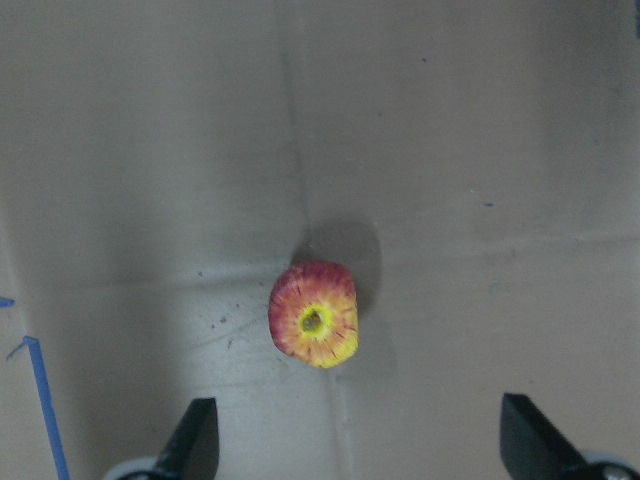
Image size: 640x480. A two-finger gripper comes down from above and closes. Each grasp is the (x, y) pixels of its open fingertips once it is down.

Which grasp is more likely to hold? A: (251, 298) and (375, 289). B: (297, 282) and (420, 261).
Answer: A

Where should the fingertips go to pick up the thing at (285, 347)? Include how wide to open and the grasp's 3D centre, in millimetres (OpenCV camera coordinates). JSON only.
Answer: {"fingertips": [[256, 295], [375, 319]], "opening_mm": 84, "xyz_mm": [-4, 47, 320]}

